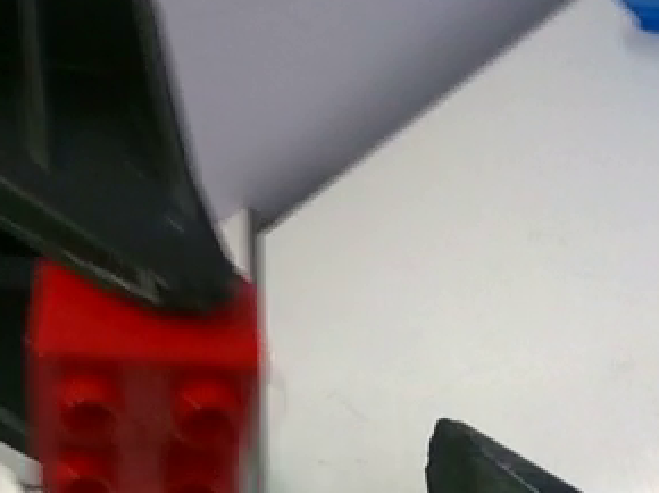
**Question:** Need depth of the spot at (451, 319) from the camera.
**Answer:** 60.1 centimeters

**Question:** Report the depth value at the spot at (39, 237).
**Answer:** 12.6 centimeters

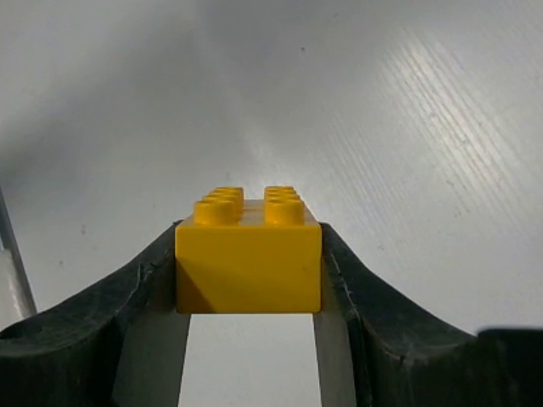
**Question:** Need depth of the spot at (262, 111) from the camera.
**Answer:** 43.5 centimeters

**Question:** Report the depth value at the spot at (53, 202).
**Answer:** 52.3 centimeters

